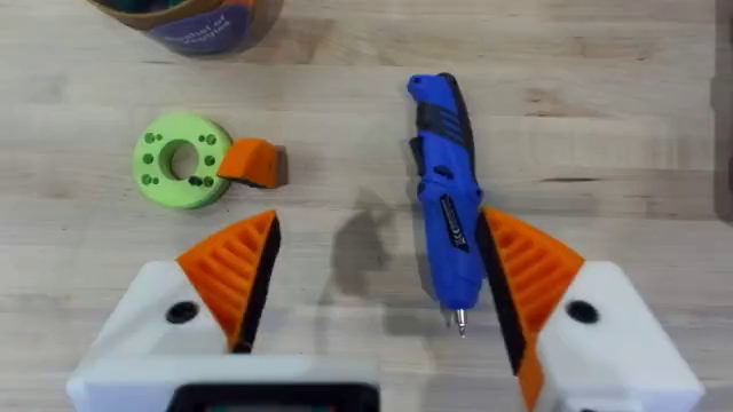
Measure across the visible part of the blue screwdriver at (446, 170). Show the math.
Real size ≈ 19.9 cm
Edge pixels: (431, 76), (468, 309)
Size in pixels = √((468 - 431)² + (309 - 76)²) = 236 px
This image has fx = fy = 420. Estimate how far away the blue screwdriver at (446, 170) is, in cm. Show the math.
Depth = focal length × real size / size in pixels = 420 × 19.9 / 236 = 35.4 cm
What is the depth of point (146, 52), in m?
0.411
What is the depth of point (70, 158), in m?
0.407
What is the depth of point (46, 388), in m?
0.393
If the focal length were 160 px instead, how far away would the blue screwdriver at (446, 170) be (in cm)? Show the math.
Depth = focal length × real size / size in pixels = 160 × 19.9 / 236 = 13.5 cm
